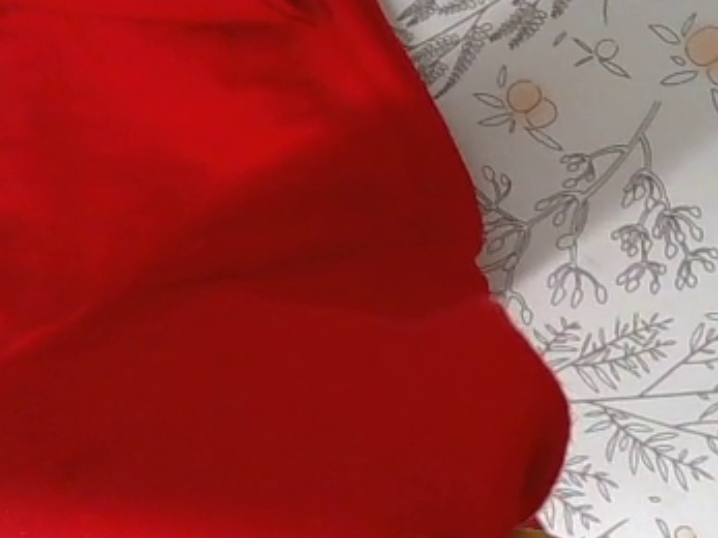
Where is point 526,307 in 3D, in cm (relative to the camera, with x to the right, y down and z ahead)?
(5.2, 1.2, 24.5)

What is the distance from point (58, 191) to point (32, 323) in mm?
45

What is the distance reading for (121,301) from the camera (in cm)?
27.6

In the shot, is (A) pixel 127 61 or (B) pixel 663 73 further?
(A) pixel 127 61

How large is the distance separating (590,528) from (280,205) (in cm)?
13.8

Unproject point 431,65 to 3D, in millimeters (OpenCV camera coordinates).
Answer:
(23, -65, 258)

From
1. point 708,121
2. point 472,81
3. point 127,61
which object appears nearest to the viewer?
point 708,121

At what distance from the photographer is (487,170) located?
0.251m

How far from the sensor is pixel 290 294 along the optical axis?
9.95 inches

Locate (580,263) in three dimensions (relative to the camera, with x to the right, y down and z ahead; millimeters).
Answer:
(68, -2, 241)

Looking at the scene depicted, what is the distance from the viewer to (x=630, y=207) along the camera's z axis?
0.779 ft

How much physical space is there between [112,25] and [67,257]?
0.256 ft

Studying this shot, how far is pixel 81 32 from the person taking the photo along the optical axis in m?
0.284

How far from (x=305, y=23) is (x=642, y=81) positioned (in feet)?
0.357

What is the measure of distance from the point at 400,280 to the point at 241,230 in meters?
0.055

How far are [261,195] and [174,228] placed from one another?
1.23 inches

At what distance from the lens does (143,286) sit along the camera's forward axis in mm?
274

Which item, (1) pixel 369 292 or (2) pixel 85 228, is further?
(2) pixel 85 228

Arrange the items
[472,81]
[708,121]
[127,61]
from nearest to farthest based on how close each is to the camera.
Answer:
[708,121] → [472,81] → [127,61]

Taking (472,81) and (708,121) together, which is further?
(472,81)

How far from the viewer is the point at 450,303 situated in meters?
0.240

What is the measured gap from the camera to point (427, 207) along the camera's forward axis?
0.252 m

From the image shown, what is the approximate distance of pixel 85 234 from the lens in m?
0.282
